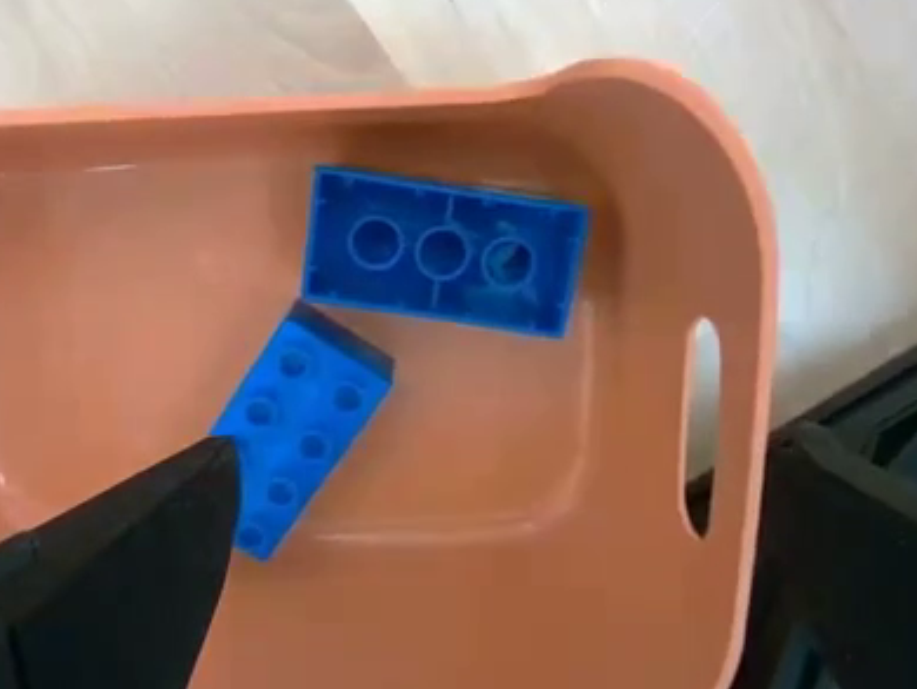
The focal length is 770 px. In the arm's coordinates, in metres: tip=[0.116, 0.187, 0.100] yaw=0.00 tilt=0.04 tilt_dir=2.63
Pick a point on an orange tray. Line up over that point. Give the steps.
Orange tray: at (654, 494)
Going straight down, the gripper lands at: (479, 309)
Gap right in the picture ≈ 0.040 m
Gap up in the picture ≈ -0.039 m
Picture right, in the arm's axes = (cos(yaw), sin(yaw)) = (cos(0.00), sin(0.00)) = (1.000, 0.000)
Picture up, in the arm's axes = (-sin(yaw), cos(yaw)) = (0.000, 1.000)
Move = gap right × picture right + gap up × picture up = 0.040 × (1.000, 0.000) + (-0.039) × (0.000, 1.000) = (0.040, -0.039) m
Goal = tip + move = (0.116, 0.187) + (0.040, -0.039) = (0.156, 0.148) m
Distance to move = √(0.040² + (-0.039)²) = 0.056 m
Already lined up (within 0.02 m)? 0.056 ≥ 0.02, so no
